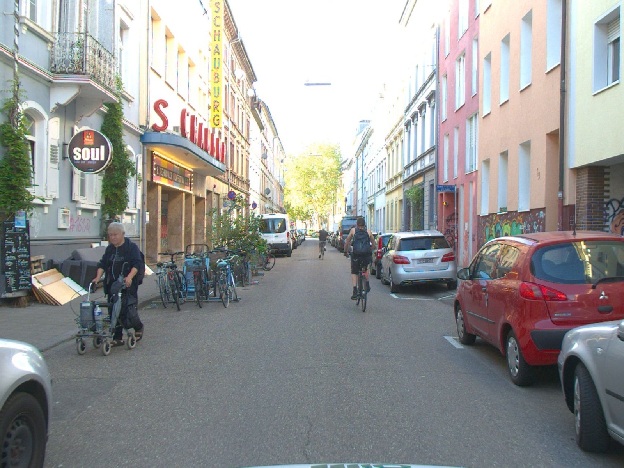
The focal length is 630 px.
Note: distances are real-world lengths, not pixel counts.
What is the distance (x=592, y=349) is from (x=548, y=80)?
41.6 feet

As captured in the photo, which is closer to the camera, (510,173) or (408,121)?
(510,173)

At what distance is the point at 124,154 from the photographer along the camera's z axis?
17.8 meters

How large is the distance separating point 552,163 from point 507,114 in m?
3.83

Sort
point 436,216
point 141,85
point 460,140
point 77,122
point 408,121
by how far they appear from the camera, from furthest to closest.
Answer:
point 408,121, point 436,216, point 460,140, point 141,85, point 77,122

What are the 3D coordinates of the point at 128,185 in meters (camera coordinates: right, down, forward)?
(-5.90, -1.49, 20.41)

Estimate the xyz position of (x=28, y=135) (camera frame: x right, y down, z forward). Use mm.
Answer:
(-5329, -1757, 11974)

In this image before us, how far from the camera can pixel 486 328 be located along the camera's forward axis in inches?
303

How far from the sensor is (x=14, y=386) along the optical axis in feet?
11.1

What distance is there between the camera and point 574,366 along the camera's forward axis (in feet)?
16.0

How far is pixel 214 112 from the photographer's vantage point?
3303 cm

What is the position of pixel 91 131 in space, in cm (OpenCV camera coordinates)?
(-576, -257, 1662)

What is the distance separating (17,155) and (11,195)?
0.76 meters

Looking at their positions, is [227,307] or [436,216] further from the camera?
[436,216]

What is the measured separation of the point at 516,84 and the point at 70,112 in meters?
12.2

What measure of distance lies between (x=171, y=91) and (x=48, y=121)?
11.4 m

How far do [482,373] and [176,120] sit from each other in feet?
69.0

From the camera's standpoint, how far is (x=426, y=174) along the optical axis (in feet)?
111

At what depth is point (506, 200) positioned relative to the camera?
64.8 feet

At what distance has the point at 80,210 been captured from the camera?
1581 centimetres

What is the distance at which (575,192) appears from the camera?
14.2m

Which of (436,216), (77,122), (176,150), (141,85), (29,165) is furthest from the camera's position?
(436,216)

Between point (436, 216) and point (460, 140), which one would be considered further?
point (436, 216)
